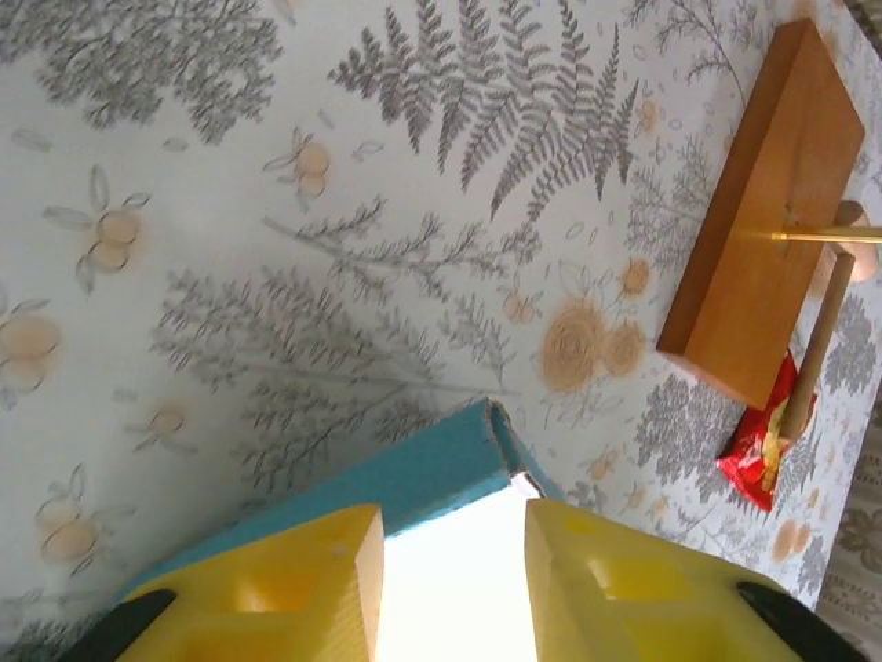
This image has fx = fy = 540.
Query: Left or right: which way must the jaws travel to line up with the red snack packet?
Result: Right, I think.
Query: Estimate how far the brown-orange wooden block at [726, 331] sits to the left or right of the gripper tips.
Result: It comes to 16.3 centimeters right.
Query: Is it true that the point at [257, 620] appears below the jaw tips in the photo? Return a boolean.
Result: True.
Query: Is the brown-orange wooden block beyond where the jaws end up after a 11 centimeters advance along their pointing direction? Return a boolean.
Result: True
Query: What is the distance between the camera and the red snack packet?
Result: About 37.7 centimeters from the camera.
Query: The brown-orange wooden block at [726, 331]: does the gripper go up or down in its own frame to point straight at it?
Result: The gripper should go down.
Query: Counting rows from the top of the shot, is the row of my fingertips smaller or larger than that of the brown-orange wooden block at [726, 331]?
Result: The row number is larger for the fingertips.
